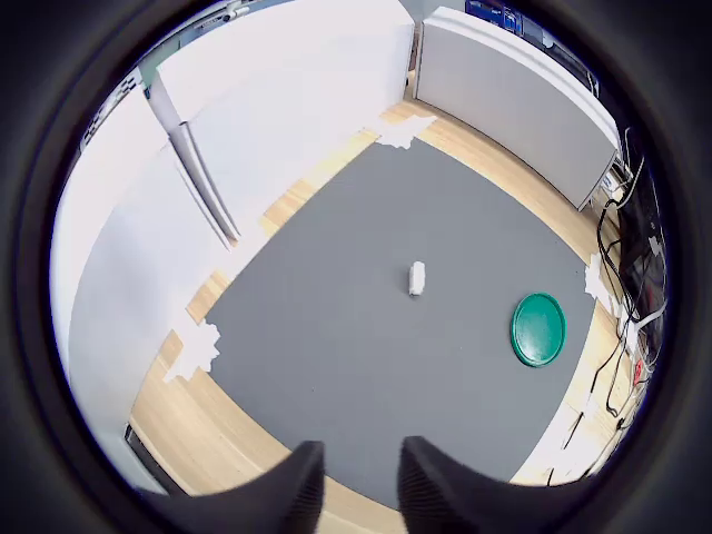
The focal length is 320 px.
What's the depth to the point @ <417, 278> (inches)? No need to be exact. Leave out the unit. 11
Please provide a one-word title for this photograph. Workspace
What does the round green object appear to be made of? Apparently plastic
Point <392, 146> or point <461, 388>, which one's closer? point <461, 388>
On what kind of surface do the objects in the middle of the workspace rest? They rest on a flat, dark grey mat laid over a light wooden surface.
What's the distance to point <551, 308> from the camera position (inches)? No need to be exact. Leave out the unit. 12
